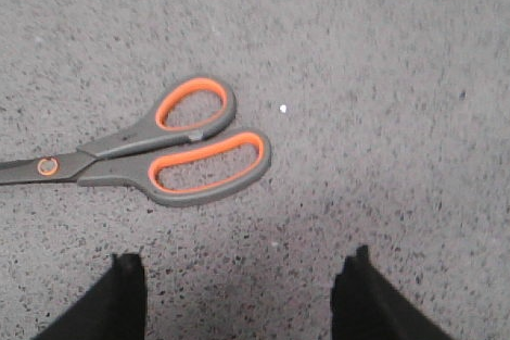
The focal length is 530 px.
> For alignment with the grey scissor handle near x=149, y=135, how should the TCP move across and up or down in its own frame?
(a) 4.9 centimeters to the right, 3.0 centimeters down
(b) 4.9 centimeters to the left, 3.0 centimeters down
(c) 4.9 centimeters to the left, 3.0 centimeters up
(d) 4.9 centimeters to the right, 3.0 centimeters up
(b) 4.9 centimeters to the left, 3.0 centimeters down
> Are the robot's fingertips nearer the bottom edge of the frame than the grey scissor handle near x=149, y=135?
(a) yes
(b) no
(a) yes
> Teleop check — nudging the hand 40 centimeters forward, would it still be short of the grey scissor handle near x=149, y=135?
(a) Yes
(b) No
(b) No
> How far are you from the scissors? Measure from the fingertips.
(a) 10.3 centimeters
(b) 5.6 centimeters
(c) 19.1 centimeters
(c) 19.1 centimeters
